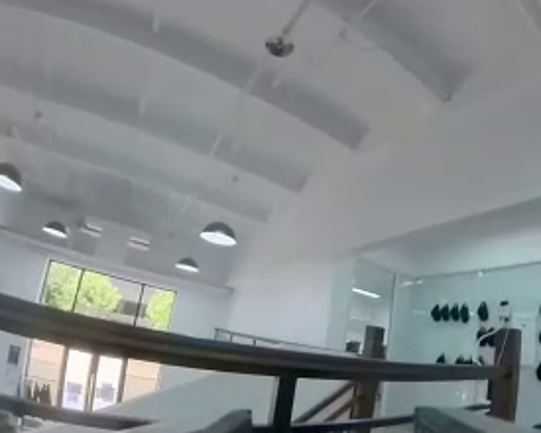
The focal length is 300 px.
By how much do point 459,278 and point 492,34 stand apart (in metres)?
3.269

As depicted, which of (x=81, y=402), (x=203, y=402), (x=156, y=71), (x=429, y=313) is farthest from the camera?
(x=81, y=402)

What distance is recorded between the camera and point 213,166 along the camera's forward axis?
504.5 centimetres

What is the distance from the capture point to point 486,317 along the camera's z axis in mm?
3098

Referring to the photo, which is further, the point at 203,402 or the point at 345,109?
the point at 345,109

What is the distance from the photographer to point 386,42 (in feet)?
7.742

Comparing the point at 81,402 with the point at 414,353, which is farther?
the point at 81,402

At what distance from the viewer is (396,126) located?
10.930 feet

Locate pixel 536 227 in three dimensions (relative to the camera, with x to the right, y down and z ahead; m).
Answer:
(3.047, 0.013, 2.596)

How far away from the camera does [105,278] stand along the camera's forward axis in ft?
18.819

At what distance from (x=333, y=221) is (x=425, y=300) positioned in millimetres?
2099

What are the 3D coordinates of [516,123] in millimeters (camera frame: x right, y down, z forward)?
(1894, -835, 1845)

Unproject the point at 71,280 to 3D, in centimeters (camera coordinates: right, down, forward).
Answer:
(-413.4, 116.7, 565.2)

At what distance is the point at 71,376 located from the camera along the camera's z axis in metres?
5.973

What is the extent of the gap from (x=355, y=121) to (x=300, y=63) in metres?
1.050

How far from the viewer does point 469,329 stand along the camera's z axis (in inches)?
128.59

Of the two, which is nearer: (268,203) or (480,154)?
(480,154)

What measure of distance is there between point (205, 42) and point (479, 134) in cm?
292.1

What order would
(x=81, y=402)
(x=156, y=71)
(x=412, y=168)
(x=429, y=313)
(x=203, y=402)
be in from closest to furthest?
1. (x=203, y=402)
2. (x=412, y=168)
3. (x=156, y=71)
4. (x=429, y=313)
5. (x=81, y=402)

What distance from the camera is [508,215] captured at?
72.13 inches

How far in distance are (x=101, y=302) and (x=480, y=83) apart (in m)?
6.934

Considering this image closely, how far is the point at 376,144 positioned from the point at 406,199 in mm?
1117

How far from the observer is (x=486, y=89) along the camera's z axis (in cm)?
222.2
